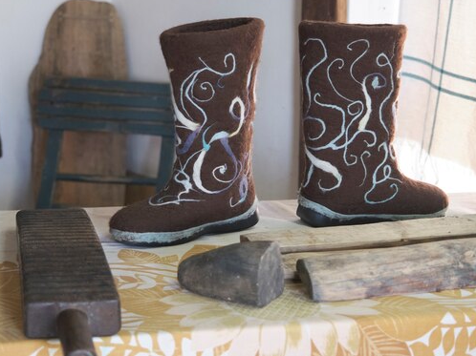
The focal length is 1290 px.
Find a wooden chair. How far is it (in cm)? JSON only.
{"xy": [102, 118], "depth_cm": 360.8}
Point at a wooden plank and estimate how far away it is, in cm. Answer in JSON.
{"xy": [82, 56], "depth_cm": 372.3}
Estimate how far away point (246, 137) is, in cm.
201.8
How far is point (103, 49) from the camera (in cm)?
372.8
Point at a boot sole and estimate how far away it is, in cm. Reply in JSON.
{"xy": [340, 219], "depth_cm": 204.5}
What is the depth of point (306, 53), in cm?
202.0
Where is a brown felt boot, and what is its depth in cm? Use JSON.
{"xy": [204, 136], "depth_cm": 197.0}
